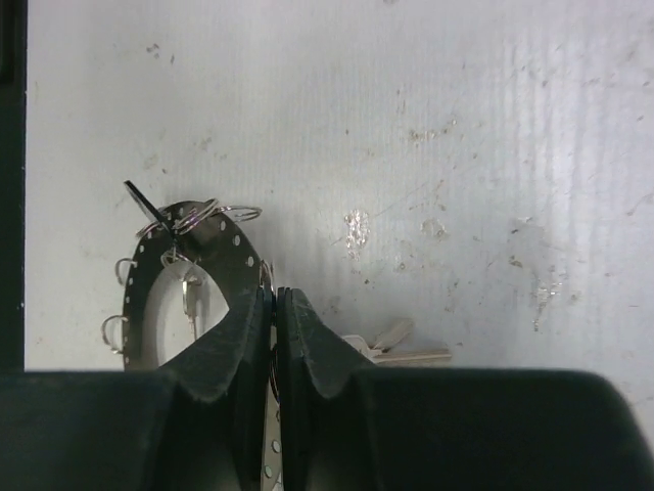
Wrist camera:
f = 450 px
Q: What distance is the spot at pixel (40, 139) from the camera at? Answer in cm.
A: 26.7 centimeters
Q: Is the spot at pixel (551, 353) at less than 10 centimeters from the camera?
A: nope
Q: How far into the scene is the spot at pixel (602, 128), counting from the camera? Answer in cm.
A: 16.6 centimeters
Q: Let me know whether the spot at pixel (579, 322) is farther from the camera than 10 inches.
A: nope
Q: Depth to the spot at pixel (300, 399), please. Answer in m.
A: 0.076 meters
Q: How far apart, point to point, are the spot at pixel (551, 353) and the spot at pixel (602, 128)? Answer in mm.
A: 83 millimeters
